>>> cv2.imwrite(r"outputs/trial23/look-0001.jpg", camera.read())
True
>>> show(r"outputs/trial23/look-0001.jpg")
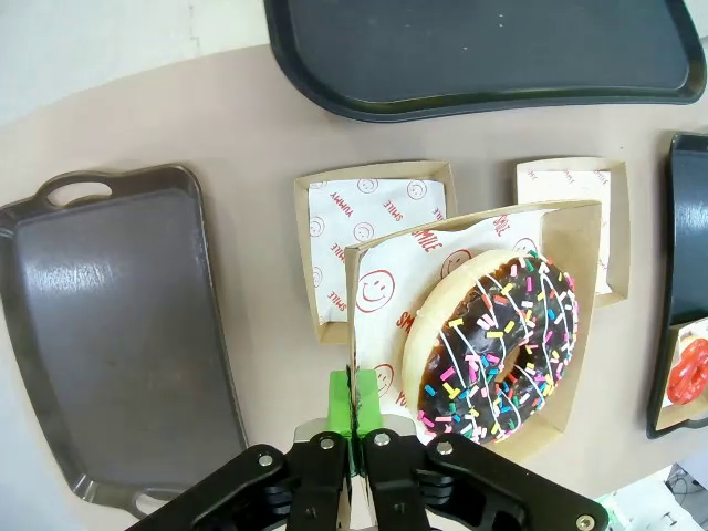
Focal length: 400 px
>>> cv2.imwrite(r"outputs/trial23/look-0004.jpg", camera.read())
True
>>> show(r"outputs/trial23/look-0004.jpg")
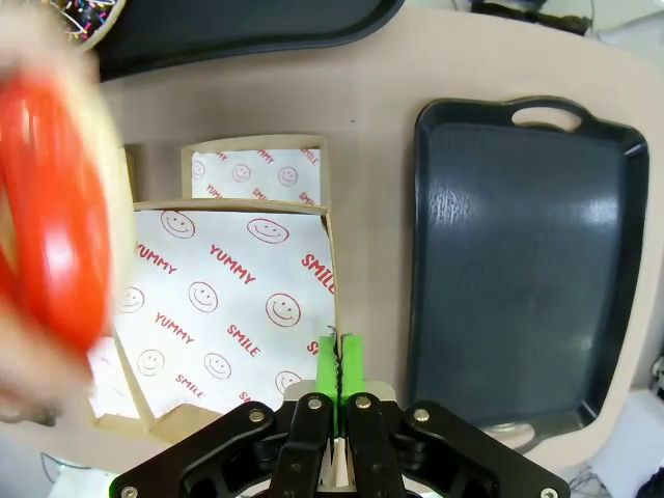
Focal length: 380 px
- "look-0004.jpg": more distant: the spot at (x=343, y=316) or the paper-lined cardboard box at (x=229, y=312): the spot at (x=343, y=316)
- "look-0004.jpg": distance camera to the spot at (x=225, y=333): 0.169 meters
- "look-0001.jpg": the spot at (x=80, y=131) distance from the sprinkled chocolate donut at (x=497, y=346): 0.423 meters
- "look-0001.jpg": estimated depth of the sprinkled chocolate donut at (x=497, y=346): 0.157 meters
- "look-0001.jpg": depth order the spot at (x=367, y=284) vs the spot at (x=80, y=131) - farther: the spot at (x=80, y=131)
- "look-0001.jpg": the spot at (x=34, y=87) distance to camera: 0.317 meters
